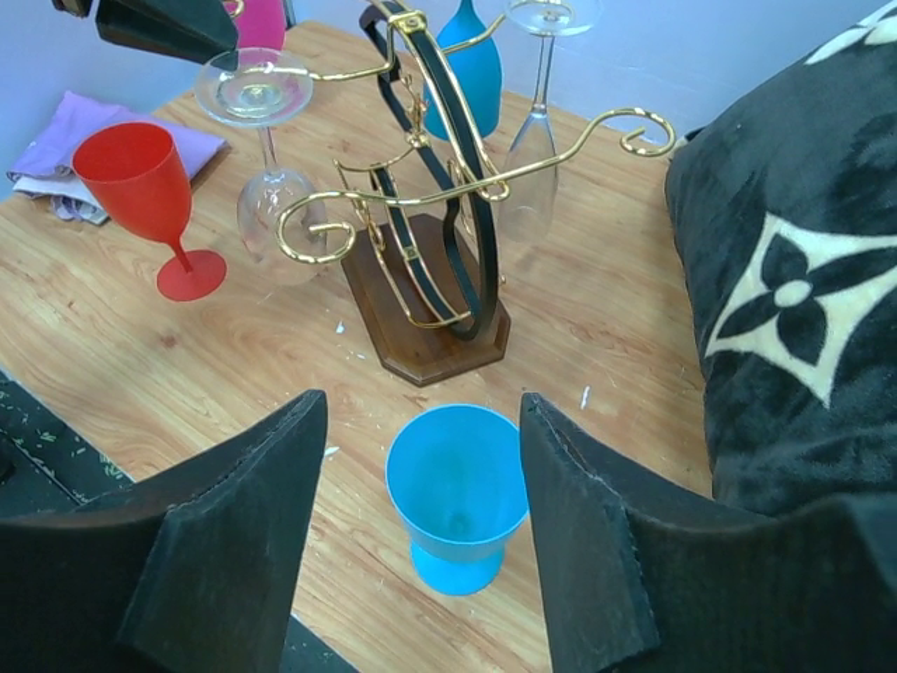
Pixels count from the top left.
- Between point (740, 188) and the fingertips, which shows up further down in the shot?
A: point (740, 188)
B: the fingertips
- B
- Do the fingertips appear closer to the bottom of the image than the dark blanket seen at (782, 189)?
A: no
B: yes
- B
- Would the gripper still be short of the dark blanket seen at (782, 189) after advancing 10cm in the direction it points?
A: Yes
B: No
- A
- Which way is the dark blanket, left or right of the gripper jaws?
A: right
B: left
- A
